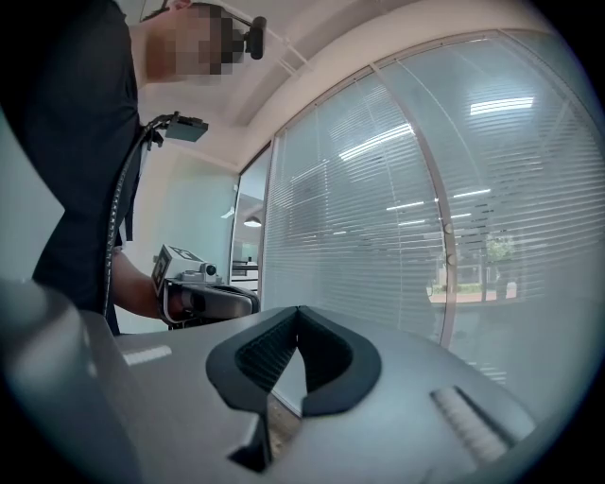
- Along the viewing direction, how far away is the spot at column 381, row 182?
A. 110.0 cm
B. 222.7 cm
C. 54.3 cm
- C. 54.3 cm
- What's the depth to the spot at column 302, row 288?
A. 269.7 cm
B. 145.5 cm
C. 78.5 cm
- C. 78.5 cm
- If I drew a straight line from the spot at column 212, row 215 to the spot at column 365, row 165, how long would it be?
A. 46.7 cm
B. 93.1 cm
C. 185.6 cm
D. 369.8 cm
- C. 185.6 cm
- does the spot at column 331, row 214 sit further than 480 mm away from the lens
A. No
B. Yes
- B. Yes
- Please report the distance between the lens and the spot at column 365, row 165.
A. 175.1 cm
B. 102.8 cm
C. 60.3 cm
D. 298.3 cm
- C. 60.3 cm
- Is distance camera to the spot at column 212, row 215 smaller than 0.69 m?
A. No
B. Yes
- A. No
